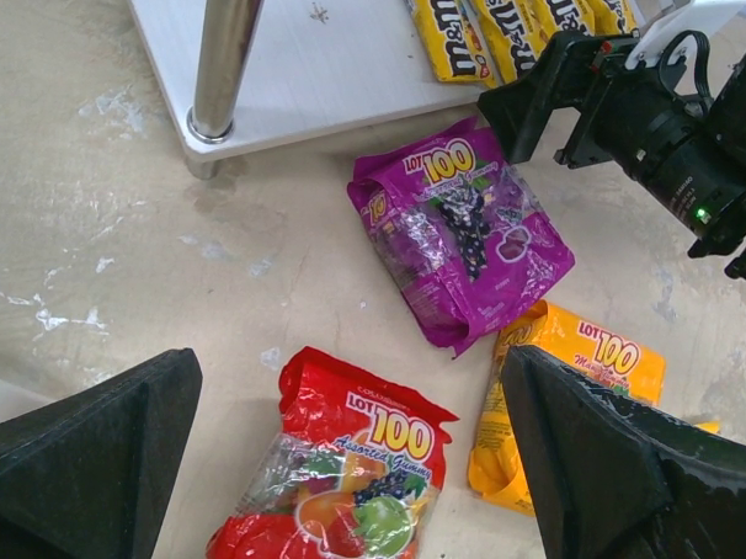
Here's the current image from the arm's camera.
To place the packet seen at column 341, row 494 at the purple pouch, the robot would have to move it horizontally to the right in the image.
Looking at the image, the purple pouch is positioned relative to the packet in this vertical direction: up.
